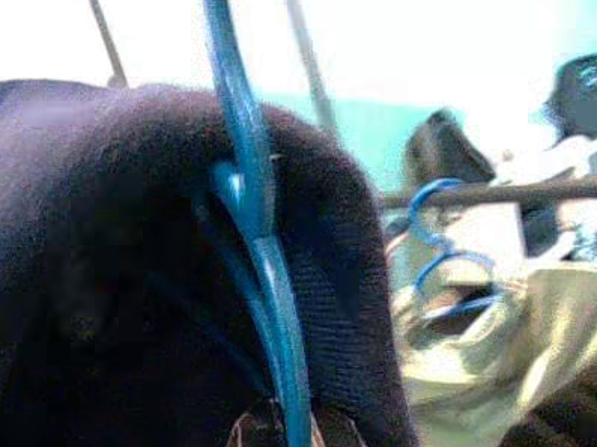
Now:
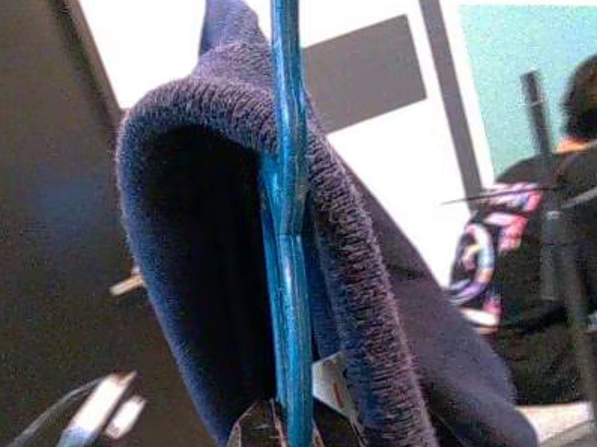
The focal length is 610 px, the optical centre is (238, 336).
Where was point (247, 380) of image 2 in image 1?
moved
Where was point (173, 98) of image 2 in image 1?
moved
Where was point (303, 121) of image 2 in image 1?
moved
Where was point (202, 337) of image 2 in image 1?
moved
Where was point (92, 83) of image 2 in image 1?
out of view
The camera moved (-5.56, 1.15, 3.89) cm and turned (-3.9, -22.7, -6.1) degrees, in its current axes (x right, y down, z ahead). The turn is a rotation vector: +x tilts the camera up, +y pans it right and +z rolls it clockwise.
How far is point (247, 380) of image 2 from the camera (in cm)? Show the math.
In image 1: it moved, so can't triangulate
Depth by eye ≈ 14.3 cm
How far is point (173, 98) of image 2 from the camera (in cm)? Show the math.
In image 1: it moved, so can't triangulate
Depth by eye ≈ 9.7 cm
